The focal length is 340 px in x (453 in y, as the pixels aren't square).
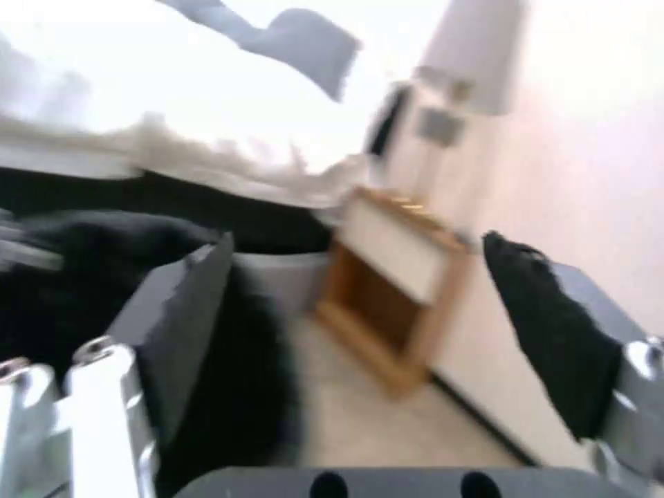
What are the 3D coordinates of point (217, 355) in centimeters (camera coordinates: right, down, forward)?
(-10.7, 7.3, 31.0)

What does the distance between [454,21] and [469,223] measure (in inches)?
22.12

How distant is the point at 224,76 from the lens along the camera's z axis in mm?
768

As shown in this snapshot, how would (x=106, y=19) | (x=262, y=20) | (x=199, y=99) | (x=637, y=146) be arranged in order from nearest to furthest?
(x=106, y=19) < (x=199, y=99) < (x=637, y=146) < (x=262, y=20)

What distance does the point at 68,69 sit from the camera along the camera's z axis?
0.529 m

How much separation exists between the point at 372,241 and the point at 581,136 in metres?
0.747

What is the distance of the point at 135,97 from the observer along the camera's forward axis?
0.602 metres

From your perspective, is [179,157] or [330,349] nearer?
[179,157]

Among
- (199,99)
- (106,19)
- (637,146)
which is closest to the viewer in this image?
(106,19)

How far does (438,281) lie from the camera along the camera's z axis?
40.76 inches

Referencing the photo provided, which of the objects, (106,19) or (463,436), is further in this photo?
(463,436)

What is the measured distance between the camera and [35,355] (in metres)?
0.268

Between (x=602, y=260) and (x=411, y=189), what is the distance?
27.12 inches

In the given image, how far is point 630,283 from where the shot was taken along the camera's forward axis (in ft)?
3.375

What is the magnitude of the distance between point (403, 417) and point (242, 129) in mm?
806

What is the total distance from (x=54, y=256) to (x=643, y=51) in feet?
4.884

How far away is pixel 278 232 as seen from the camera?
1.084m

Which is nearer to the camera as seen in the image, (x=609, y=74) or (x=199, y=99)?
(x=199, y=99)

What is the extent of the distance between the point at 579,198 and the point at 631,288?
25.3 centimetres

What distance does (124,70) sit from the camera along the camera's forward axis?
584 millimetres

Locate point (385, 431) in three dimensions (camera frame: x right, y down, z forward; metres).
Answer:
(0.153, 0.396, 0.975)

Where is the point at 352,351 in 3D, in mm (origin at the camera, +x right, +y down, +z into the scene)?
(70, 274, 1212)

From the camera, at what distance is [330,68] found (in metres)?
1.263
